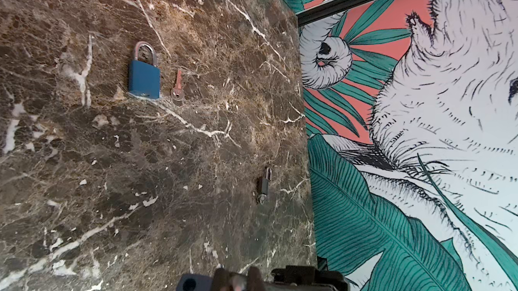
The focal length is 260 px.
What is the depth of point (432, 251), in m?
0.652
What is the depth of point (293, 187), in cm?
65.4
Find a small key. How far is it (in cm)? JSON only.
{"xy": [177, 92], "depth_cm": 35.8}
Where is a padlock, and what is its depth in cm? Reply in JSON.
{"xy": [143, 81], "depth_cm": 30.3}
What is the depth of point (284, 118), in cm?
65.4
